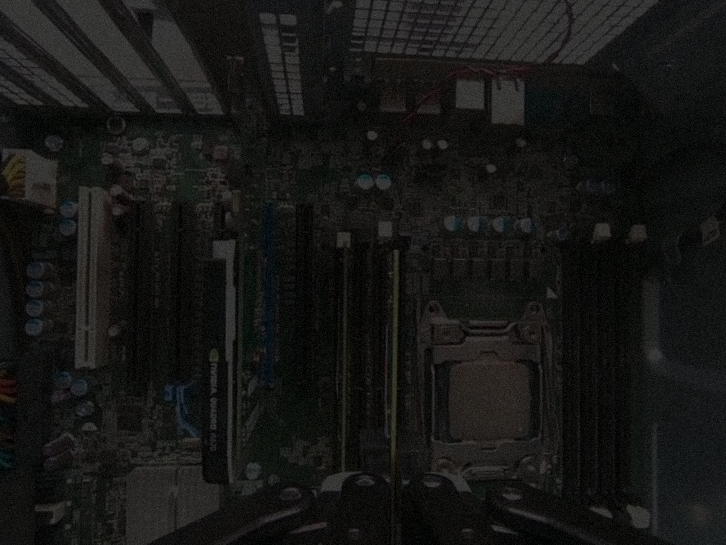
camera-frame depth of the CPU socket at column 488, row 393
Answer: 23.4 centimeters.
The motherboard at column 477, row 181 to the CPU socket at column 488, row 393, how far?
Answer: 11.3 centimeters.
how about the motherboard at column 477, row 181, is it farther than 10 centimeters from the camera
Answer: Yes.
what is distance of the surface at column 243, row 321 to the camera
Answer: 16.2 centimeters.
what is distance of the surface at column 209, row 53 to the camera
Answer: 16.2 centimeters.
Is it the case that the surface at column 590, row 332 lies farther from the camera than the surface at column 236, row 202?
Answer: Yes.
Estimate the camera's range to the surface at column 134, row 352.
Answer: 21.7 centimeters.
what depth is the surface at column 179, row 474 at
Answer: 21.6 centimeters.
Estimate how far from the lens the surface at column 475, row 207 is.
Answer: 24.3 centimeters.
